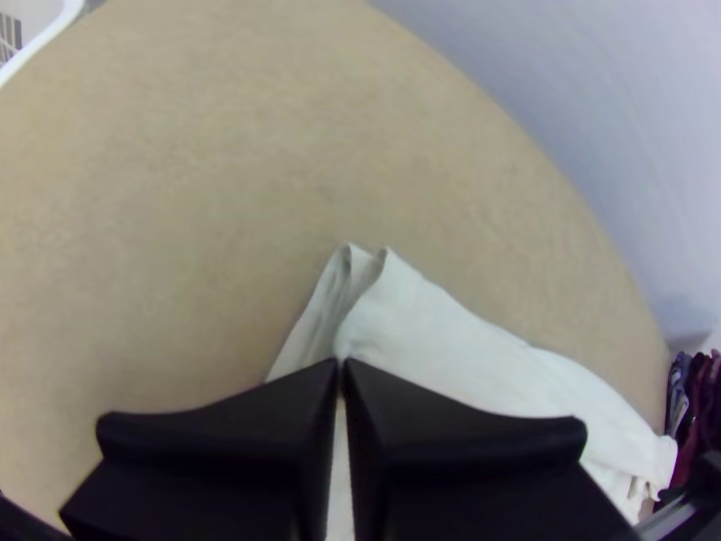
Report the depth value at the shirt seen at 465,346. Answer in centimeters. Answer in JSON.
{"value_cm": 17.8}

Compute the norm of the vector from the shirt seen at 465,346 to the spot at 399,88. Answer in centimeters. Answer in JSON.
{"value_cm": 16.7}

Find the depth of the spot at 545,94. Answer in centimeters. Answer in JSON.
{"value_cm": 28.6}

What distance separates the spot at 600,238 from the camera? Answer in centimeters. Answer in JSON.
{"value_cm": 33.0}

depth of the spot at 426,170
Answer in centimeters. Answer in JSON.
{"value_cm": 19.7}

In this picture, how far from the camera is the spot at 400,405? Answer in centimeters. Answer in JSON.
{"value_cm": 6.3}

